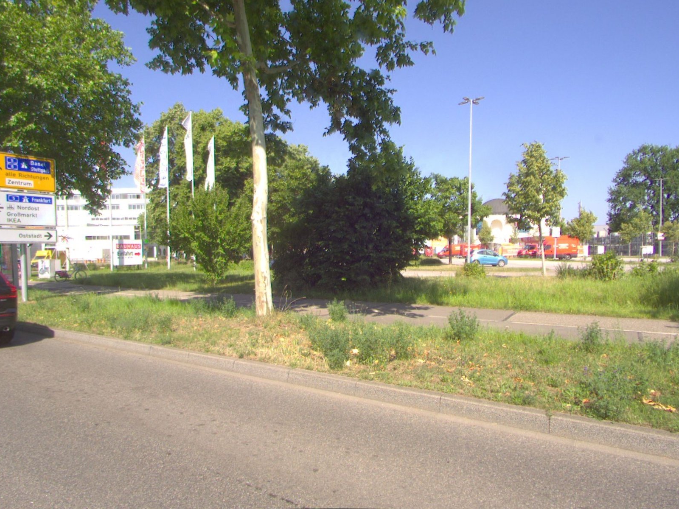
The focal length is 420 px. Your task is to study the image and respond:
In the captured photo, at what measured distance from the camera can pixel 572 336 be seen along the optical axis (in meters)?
7.25

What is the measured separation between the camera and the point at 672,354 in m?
5.31

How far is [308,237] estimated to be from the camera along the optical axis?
16317 millimetres

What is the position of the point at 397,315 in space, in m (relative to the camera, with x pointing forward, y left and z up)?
(10.66, -1.47, -1.50)

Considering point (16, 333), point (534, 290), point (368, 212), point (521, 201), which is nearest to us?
point (16, 333)

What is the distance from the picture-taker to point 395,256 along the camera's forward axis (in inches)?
564

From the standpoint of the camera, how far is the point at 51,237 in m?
14.9

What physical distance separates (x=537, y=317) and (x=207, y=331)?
302 inches

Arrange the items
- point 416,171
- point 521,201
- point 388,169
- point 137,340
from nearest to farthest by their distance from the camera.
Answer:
point 137,340
point 388,169
point 416,171
point 521,201

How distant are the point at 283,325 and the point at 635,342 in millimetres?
5875

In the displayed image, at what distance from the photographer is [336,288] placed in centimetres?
1525

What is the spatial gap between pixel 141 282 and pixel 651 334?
21.9 metres

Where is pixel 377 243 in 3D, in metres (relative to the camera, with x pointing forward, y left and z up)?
(14.86, -1.34, 0.39)

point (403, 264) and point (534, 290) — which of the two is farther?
point (403, 264)

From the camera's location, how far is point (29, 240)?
1432cm

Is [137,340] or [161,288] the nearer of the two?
[137,340]

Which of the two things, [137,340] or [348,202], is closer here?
[137,340]

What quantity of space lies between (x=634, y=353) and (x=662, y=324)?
12.8ft

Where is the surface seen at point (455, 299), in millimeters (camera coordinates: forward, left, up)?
(12528, -3502, -1309)

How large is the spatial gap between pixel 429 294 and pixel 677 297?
633cm

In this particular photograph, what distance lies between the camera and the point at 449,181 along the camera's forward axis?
3626 centimetres

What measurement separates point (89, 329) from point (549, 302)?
11196 mm

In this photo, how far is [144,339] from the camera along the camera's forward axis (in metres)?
7.42
